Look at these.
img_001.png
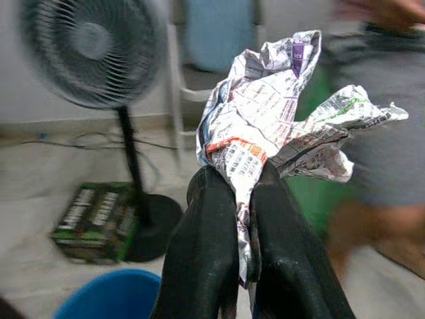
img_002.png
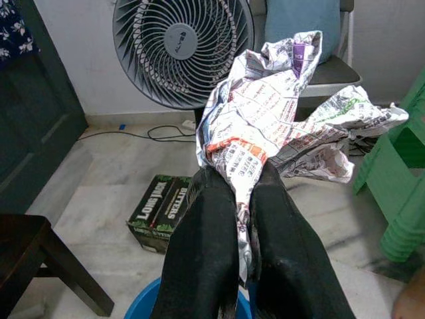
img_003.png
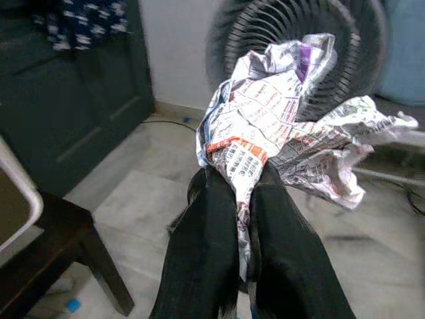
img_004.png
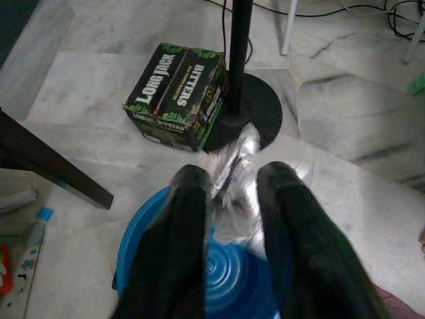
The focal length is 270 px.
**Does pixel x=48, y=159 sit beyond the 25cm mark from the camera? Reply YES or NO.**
YES

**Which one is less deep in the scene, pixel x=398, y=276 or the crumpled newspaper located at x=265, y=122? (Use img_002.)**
the crumpled newspaper located at x=265, y=122

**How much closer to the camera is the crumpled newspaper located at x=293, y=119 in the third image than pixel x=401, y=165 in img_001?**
41.3cm

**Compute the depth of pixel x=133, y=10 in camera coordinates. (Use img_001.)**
roughly 48.8cm

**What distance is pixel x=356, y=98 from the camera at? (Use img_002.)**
roughly 10.3cm

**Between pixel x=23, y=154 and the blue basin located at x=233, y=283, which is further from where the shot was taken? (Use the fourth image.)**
the blue basin located at x=233, y=283

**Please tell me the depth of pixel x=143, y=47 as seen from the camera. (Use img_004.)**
roughly 90.0cm

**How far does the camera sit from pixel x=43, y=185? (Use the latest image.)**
roughly 72.4cm

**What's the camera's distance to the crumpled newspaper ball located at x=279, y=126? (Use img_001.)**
roughly 9.6cm

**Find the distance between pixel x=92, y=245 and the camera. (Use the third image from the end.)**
roughly 95.2cm

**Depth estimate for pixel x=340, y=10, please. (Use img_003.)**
roughly 36.4cm

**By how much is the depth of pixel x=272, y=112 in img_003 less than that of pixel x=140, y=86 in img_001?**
43.5cm

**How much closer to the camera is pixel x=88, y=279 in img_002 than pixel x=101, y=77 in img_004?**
16.7cm

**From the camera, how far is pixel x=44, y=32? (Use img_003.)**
roughly 84.7cm

